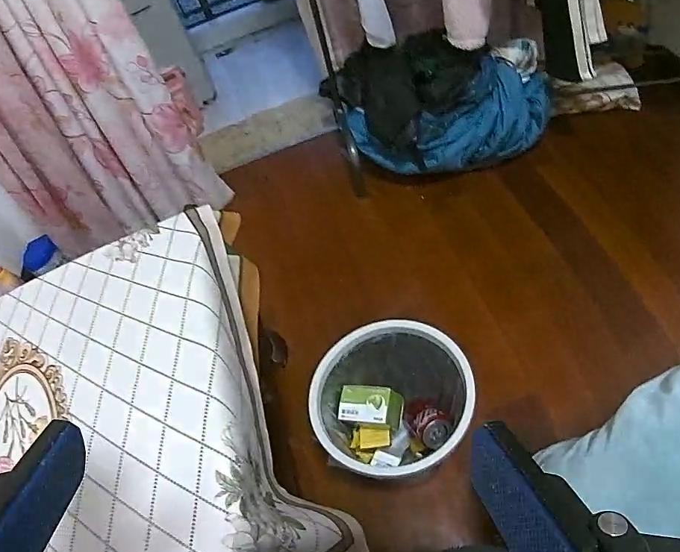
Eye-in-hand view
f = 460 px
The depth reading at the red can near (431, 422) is 741 mm.
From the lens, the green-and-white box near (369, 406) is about 725 mm away.
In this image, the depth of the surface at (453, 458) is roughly 837 mm.
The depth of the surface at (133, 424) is 520 mm.
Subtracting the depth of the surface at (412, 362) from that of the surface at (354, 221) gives 493 mm.
